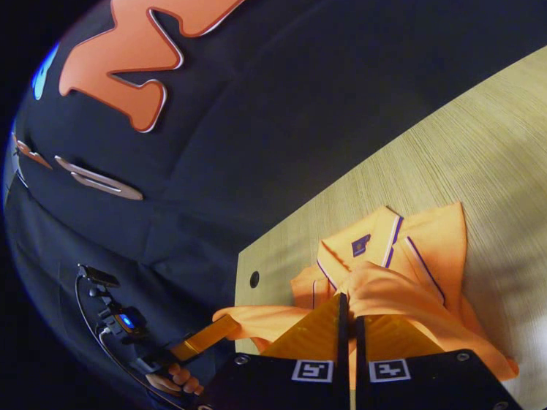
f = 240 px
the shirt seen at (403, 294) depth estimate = 12.1 centimeters.
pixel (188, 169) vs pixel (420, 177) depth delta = 17.0 centimeters.
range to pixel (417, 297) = 11.8 centimeters.
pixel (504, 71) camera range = 18.2 centimeters.
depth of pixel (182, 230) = 66.9 centimeters.
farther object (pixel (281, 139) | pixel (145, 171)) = Pixel (145, 171).
